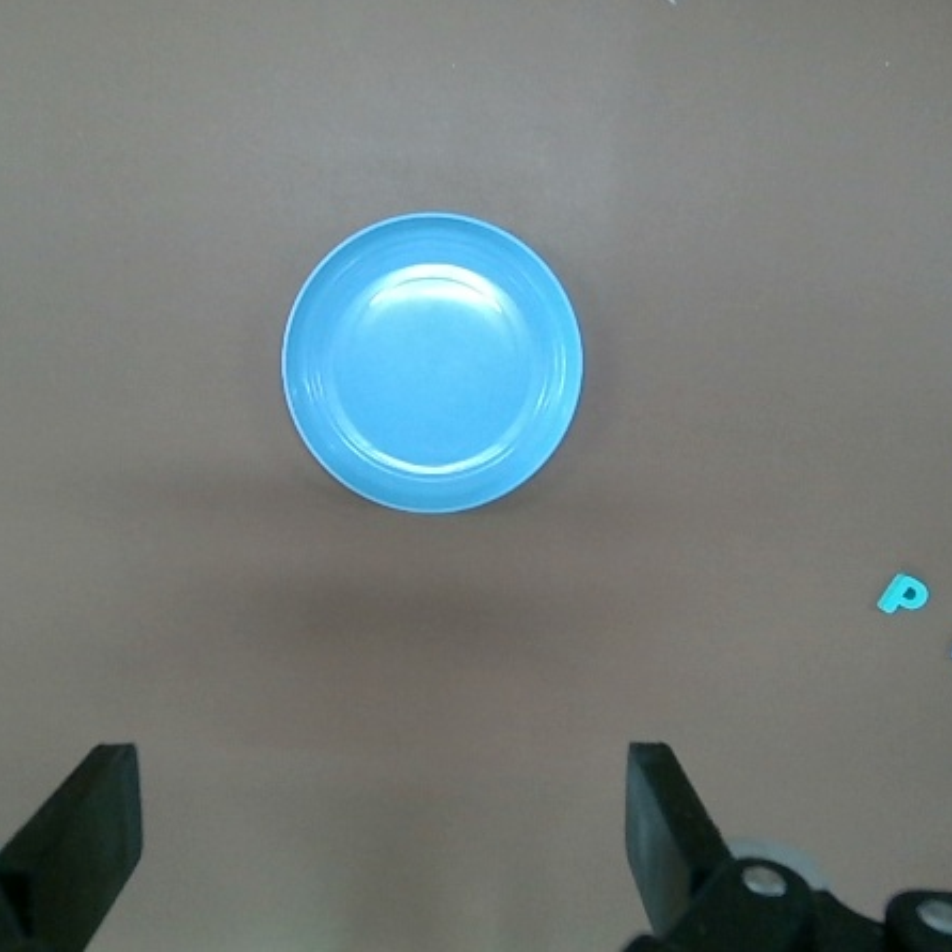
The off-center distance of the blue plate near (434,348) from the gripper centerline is 0.7 centimetres right.
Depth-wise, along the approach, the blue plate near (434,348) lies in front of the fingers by 40.7 centimetres.
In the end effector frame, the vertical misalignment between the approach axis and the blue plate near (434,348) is 9.5 centimetres up.
